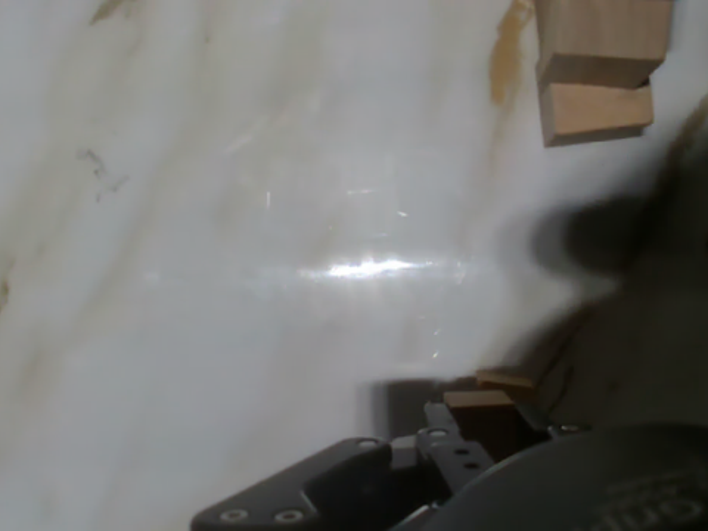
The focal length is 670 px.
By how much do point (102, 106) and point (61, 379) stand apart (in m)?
0.109

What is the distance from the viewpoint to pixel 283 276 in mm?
254

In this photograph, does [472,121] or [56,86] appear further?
[56,86]

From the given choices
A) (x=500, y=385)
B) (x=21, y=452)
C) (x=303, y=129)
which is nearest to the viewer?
(x=500, y=385)

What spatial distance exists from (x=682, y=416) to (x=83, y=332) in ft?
0.745

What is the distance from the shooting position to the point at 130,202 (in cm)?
26.2

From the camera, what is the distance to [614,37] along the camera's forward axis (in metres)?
0.178

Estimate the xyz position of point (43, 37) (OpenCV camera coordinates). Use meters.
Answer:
(-0.122, -0.089, 0.265)

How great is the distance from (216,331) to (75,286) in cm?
6.0

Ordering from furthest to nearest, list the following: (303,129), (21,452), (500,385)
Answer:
1. (21,452)
2. (303,129)
3. (500,385)

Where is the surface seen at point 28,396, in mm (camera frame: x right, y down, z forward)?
(-130, 52, 271)

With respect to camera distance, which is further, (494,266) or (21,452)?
(21,452)

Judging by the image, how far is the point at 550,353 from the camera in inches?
9.48

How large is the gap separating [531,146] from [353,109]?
0.067 m

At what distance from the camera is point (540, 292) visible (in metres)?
0.241

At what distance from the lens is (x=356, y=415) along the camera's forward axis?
0.252m

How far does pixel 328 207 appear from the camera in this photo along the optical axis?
0.823 ft

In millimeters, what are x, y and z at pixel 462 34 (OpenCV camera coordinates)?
(39, -84, 242)

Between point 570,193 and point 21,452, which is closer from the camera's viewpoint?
point 570,193

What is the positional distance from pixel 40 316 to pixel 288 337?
3.98 inches

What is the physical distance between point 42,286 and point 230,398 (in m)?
0.088

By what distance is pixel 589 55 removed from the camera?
180mm

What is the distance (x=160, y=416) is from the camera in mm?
263
